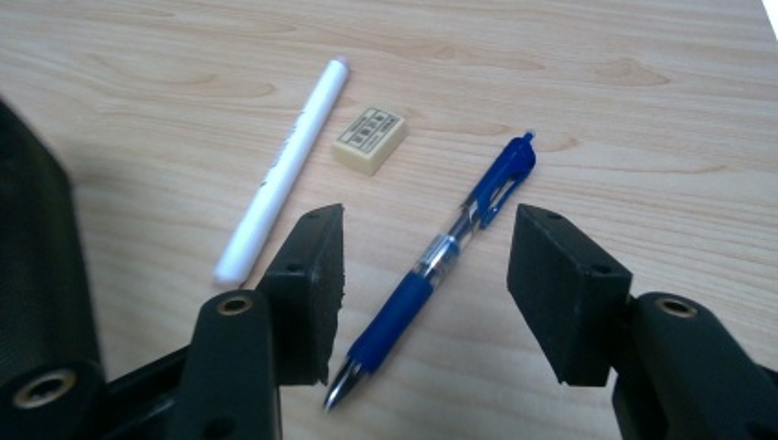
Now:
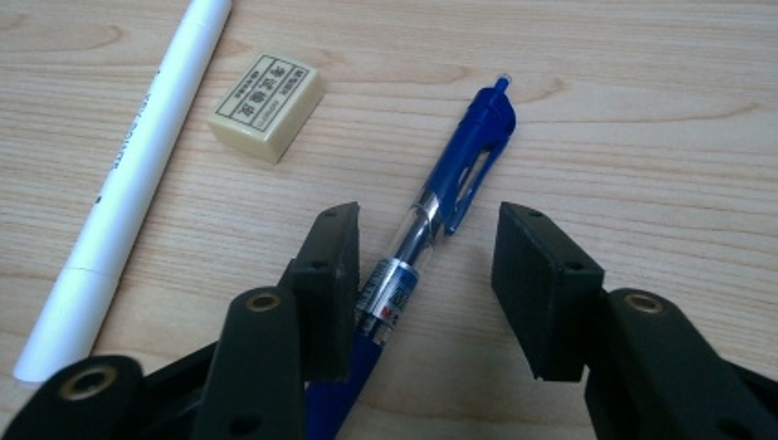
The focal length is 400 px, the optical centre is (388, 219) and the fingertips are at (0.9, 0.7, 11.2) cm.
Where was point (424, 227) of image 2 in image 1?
[466, 220]
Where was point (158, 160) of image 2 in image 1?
[297, 167]
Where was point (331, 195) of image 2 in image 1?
[406, 198]
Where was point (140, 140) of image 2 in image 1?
[289, 152]
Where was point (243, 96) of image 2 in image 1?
[355, 131]
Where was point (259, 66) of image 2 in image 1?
[367, 114]
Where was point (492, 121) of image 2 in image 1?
[519, 160]
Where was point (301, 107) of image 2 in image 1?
[392, 141]
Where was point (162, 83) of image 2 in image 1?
[305, 118]
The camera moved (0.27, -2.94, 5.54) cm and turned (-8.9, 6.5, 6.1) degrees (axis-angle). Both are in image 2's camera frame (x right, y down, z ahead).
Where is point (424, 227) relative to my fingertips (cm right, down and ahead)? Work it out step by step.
Match in image 1: (466, 220)
Lens distortion: small
Without the rotation = (466, 220) rotated by (8.9, -6.5, -6.1) degrees = (417, 152)
Disparity in y = 152 − 227 = -75 px
Pixels from centre = 152 − 219 = -67 px
Depth = (focal length × move down − pixels from centre × move ahead) / disparity = (400 × (-2.94) − (-67) × 5.54) / (-75) = (-1176 − (-371.18)) / (-75) = -804.82 / (-75) = 10.7 cm
Right of the camera = (x − centre x) × depth / focal length = (424 − 388) × 10.7 / 400 = 1.0 cm
Down from the camera = (y − centre y) × depth / focal length = (227 − 219) × 10.7 / 400 = 0.2 cm
From the fingertips = (right, down, depth) − fingertips = (1.0, 0.2, 10.7) − (0.9, 0.7, 11.2) = (0.1, -0.5, -0.5) cm
Between the fingers? yes
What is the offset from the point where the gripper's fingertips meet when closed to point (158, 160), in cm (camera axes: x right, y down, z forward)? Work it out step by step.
Match in image 1: (297, 167)
Lens distortion: small
Without the rotation = (297, 167) rotated by (8.9, -6.5, -6.1) degrees = (235, 112)
Disparity in x = 235 − 158 = 77 px
Pixels from centre = 235 − 388 = -153 px
Depth = (focal length × move right − pixels from centre × move ahead) / disparity = (400 × 0.27 − (-153) × 5.54) / 77 = (108 − (-847.62)) / 77 = 955.62 / 77 = 12.4 cm
Right of the camera = (x − centre x) × depth / focal length = (158 − 388) × 12.4 / 400 = -7.1 cm
Down from the camera = (y − centre y) × depth / focal length = (160 − 219) × 12.4 / 400 = -1.8 cm
From the fingertips = (right, down, depth) − fingertips = (-7.1, -1.8, 12.4) − (0.9, 0.7, 11.2) = (-8.0, -2.5, 1.2) cm
Between the fingers? no
